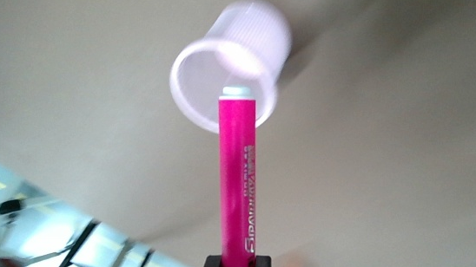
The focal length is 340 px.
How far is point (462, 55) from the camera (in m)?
0.310
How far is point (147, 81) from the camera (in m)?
0.412
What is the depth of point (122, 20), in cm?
35.9
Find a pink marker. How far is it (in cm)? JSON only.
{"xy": [237, 106], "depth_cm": 13.0}
